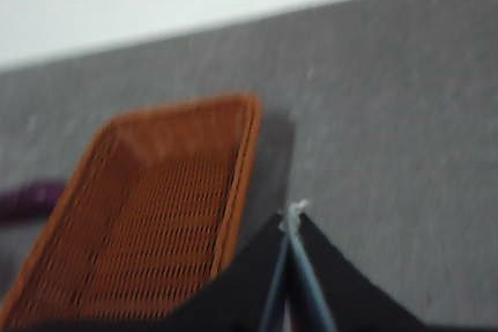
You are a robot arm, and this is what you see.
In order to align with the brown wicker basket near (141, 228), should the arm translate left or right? left
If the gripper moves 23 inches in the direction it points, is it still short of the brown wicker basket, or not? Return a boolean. false
